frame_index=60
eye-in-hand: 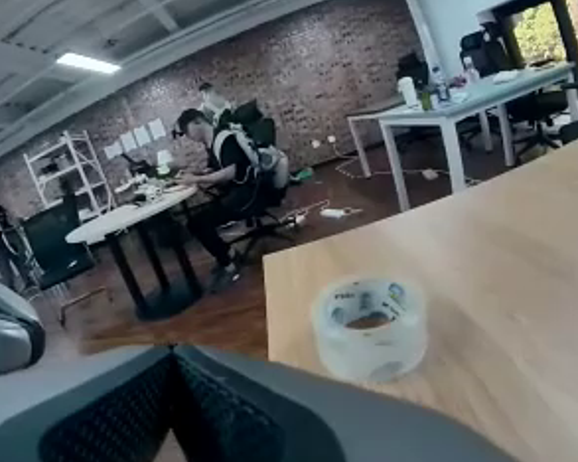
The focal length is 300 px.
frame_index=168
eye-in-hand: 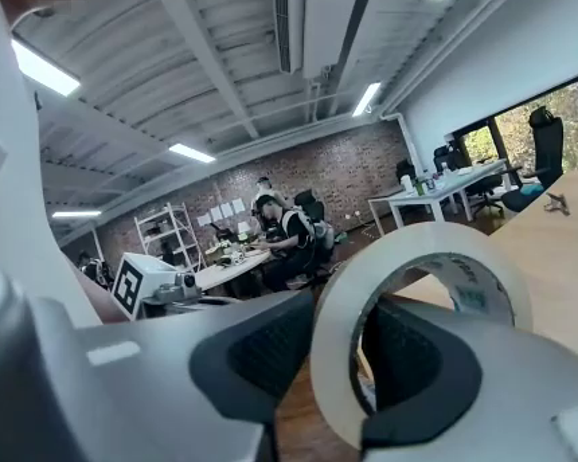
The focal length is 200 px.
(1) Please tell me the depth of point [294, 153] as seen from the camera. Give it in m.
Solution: Point [294, 153] sits about 4.20 metres away.
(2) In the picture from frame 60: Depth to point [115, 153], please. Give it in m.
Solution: It's roughly 3.88 metres from the lens.
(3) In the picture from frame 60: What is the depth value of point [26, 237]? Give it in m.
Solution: Approximately 1.89 metres.
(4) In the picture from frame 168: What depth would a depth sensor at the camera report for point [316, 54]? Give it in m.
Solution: I'd say 1.72 metres.
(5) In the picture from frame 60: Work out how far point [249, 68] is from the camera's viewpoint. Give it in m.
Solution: Estimated at 3.90 metres.
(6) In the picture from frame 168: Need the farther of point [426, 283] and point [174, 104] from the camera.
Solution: The farther one is point [174, 104].
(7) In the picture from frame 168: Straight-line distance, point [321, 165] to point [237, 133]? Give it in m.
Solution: 1.89 metres or so.
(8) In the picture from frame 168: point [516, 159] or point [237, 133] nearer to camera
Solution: Point [516, 159].
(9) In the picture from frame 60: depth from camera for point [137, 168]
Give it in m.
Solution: The camera is 3.21 metres from point [137, 168].
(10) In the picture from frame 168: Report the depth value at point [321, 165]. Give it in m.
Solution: Its depth is about 4.20 metres.
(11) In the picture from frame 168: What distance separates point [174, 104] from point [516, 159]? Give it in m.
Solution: Estimated: 5.01 metres.
